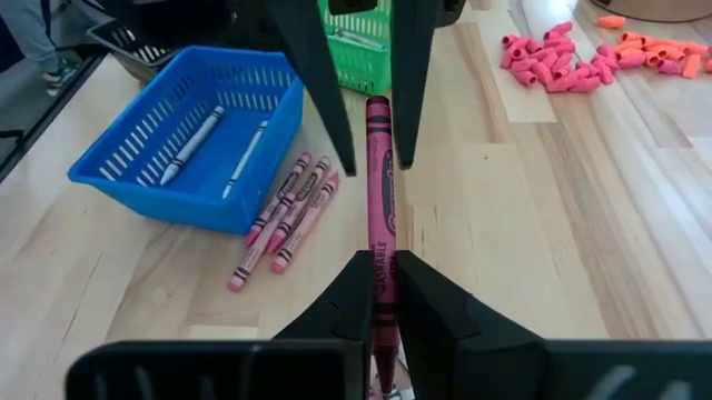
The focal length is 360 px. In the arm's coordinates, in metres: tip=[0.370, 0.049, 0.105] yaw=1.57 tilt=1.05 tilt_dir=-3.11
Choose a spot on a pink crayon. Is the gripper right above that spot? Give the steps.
Pink crayon: at (379, 212)
Going straight down, the gripper lands at: (389, 263)
Offset right in the picture ≈ -0.003 m
Offset up in the picture ≈ 0.011 m
Picture right, in the arm's axes = (cos(yaw), sin(yaw)) = (cos(1.57), sin(1.57)) = (0.001, 1.000)
Picture up, in the arm's axes = (-sin(yaw), cos(yaw)) = (-1.000, 0.001)
Move = offset right × picture right + offset up × picture up = -0.003 × (0.001, 1.000) + 0.011 × (-1.000, 0.001) = (-0.011, -0.003) m
Target = tip + move = (0.370, 0.049) + (-0.011, -0.003) = (0.359, 0.046) m
Distance to move = √((-0.011)² + (-0.003)²) = 0.011 m
Lined up (within 0.02 m)? 0.011 < 0.02, so yes
